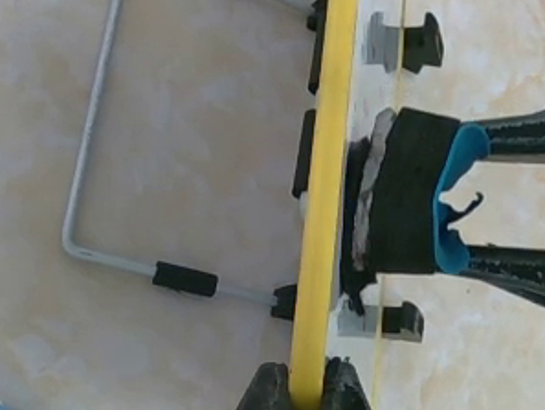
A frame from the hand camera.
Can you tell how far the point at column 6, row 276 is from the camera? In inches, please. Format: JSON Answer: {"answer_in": 11.1}
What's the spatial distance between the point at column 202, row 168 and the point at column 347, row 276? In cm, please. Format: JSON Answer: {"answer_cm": 18.7}
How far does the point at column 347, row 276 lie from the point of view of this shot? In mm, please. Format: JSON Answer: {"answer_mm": 151}
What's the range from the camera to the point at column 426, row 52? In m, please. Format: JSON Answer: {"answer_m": 0.371}
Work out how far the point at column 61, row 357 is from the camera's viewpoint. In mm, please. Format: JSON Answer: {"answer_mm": 281}
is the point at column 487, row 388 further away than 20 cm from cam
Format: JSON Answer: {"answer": true}
